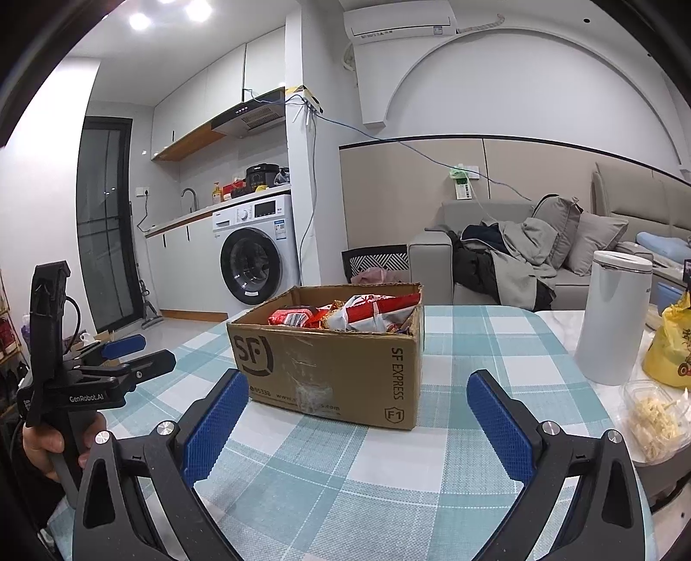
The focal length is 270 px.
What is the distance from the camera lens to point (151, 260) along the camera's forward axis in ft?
6.785

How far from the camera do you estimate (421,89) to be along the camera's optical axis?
4.868 feet

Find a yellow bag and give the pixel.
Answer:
(669, 345)

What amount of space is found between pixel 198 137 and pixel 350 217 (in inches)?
67.02

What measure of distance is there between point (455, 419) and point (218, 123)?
2.409 metres

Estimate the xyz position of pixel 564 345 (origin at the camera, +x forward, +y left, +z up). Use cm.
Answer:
(46.9, -47.4, -10.7)

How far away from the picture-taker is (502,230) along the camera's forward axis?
1225mm

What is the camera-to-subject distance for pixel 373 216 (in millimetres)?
1862

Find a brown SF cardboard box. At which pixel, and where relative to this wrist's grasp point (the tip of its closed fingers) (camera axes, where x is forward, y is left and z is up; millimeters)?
[327,367], offset (99, 28, -25)

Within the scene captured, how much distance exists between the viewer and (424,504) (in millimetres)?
147

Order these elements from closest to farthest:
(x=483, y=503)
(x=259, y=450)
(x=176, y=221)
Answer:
(x=483, y=503) < (x=259, y=450) < (x=176, y=221)

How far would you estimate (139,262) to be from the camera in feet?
6.439

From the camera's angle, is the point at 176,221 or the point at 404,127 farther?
the point at 176,221

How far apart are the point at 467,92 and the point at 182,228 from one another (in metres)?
2.501

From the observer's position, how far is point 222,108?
1499mm

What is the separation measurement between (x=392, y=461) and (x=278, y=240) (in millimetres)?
1442

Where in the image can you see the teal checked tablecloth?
(345, 466)

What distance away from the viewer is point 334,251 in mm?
1724

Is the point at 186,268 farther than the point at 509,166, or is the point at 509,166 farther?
the point at 186,268

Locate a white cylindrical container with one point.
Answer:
(613, 318)

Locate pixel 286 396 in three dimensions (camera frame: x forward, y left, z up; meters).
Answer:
(0.261, 0.076, -0.104)
